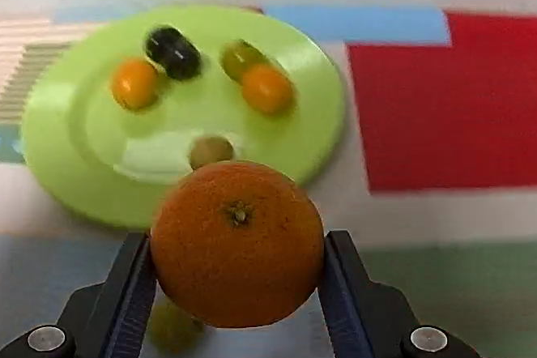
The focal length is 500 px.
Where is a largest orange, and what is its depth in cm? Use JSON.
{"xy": [236, 235], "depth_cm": 10.2}
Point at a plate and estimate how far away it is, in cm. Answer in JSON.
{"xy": [110, 162], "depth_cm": 30.9}
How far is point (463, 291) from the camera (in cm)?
23.4
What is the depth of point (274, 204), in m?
0.107
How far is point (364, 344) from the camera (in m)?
0.076
